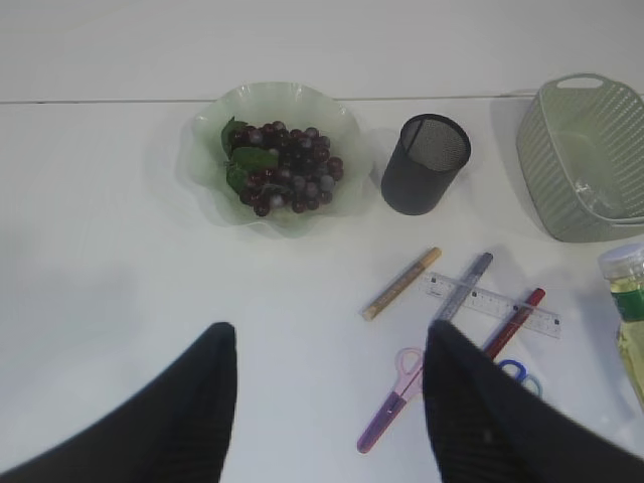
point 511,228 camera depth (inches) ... 25.3
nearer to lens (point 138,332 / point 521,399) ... point 521,399
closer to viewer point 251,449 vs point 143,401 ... point 143,401
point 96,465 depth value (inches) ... 2.5
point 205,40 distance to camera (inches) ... 28.3
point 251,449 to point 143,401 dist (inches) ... 17.7
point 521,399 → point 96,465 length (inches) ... 2.6
